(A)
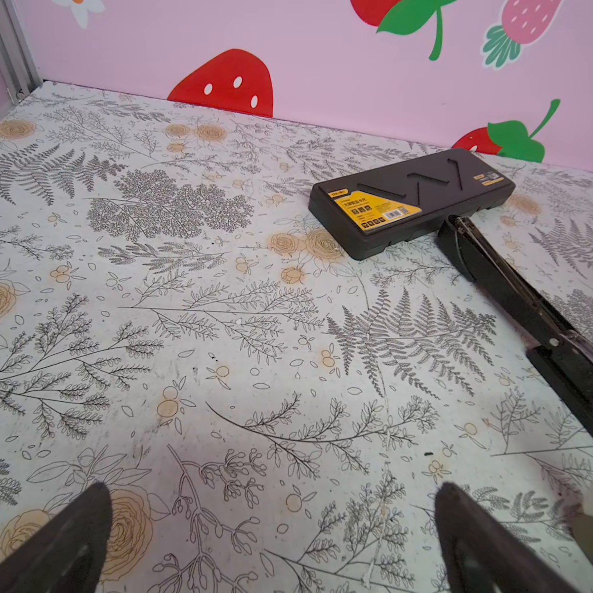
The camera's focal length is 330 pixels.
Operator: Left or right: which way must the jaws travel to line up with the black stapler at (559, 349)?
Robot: That's right.
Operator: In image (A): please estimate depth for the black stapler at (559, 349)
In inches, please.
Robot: It's about 10.2 inches away.
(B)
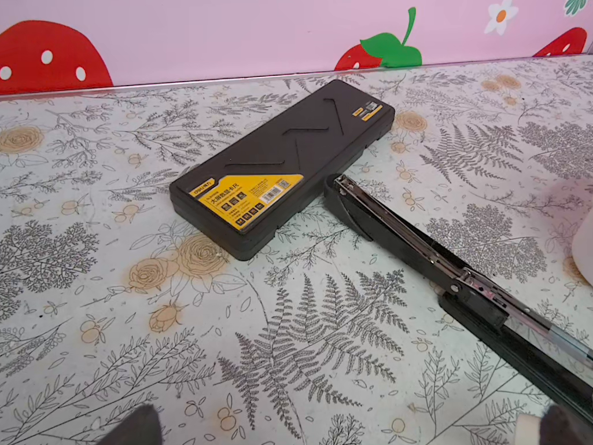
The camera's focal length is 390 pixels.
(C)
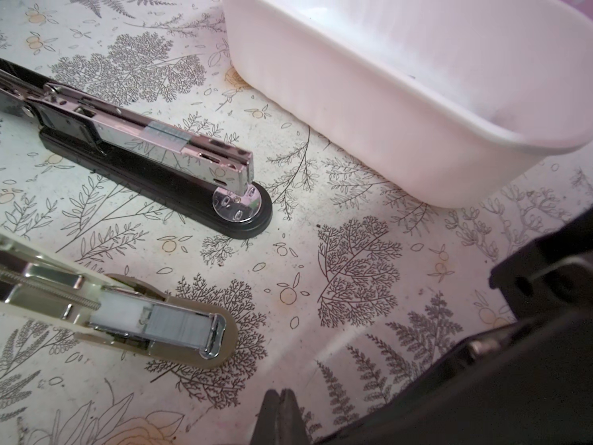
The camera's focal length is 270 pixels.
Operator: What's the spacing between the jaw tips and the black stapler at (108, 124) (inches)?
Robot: 6.2 inches in a straight line.
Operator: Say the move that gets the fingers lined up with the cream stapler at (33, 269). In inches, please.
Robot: I'd say 3.5 inches left and 1.5 inches up.
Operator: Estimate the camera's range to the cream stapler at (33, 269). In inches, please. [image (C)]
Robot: Roughly 3.8 inches.
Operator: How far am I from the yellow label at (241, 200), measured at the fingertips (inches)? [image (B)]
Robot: The gap is 9.9 inches.
